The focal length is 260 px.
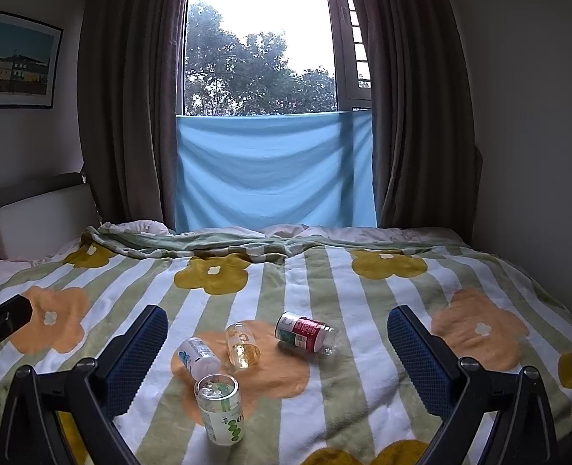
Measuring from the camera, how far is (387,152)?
113.8cm

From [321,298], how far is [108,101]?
1.25 m

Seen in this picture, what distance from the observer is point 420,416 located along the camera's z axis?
0.944 feet

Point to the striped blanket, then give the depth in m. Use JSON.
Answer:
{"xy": [361, 296], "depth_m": 0.619}

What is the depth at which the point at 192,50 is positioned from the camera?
1.07m

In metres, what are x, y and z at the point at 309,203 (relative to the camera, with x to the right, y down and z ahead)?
(0.120, -0.148, 1.336)

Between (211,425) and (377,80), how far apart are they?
1306mm

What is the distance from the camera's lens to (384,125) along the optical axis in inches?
42.79

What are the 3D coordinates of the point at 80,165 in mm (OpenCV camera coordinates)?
(-1051, -345, 1012)

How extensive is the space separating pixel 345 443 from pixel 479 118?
1.36m

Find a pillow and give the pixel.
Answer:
(42, 219)

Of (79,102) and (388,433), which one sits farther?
(79,102)

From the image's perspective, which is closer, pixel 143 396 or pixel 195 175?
pixel 143 396

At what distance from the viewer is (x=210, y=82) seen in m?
1.14

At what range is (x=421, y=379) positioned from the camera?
0.255ft

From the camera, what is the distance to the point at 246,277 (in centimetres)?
73.4

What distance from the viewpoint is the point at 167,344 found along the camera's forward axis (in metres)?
0.47

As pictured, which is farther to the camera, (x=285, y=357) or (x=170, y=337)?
(x=170, y=337)

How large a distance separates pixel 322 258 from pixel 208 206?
0.72m
